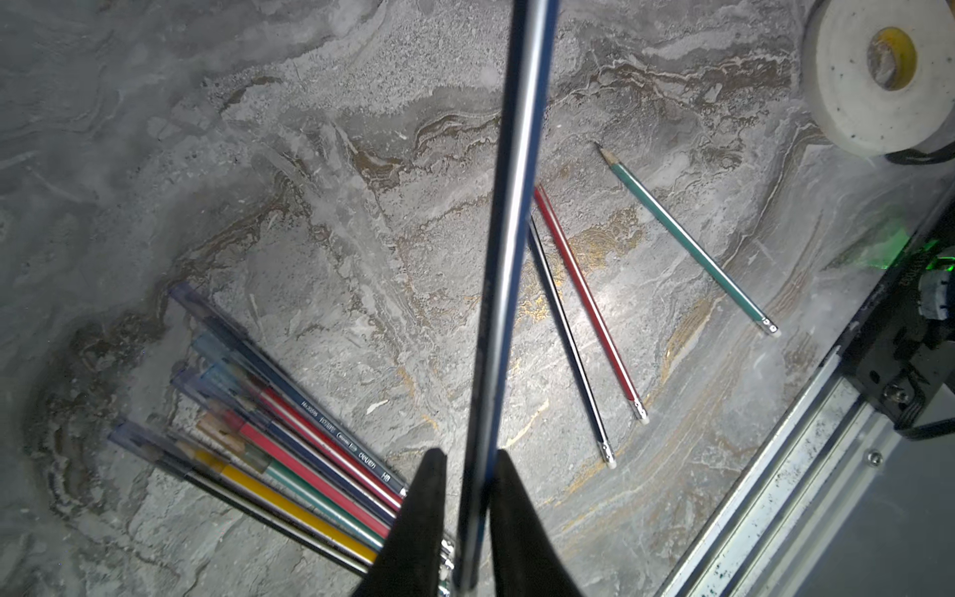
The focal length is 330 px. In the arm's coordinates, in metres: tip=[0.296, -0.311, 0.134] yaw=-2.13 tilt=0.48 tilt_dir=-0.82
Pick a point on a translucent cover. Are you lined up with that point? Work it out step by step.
Translucent cover: pixel (206, 314)
Going straight down, the gripper lands at: (470, 471)
Gap right in the image ≈ -0.141 m
Gap up in the image ≈ 0.033 m
Image right, in the arm's axes = (cos(yaw), sin(yaw)) = (cos(-2.13), sin(-2.13)) = (-0.531, -0.848)
Image up, in the arm's axes = (-sin(yaw), cos(yaw)) = (0.848, -0.531)
Move = gap right · image right + gap up · image up = -0.141 · (-0.531, -0.848) + 0.033 · (0.848, -0.531) = (0.103, 0.102) m
New position = tip + move = (0.296, -0.311) + (0.103, 0.102) = (0.399, -0.209) m
Distance to move = √(0.103² + 0.102²) = 0.145 m
Lined up (within 0.02 m)? 0.145 ≥ 0.02, so no
